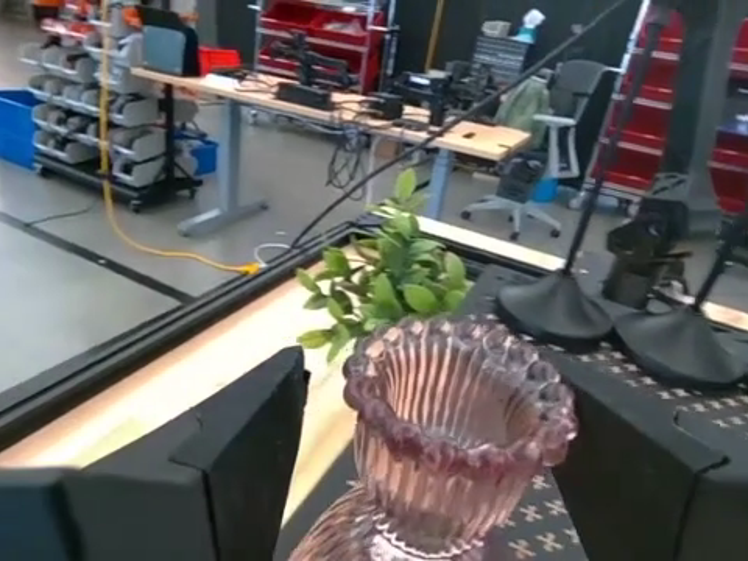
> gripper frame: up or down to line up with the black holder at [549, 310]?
Move the gripper down.
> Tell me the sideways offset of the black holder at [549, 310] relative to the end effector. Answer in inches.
Probably 3.5 inches right.
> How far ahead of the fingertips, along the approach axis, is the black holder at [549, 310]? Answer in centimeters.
Approximately 17.0 centimeters.
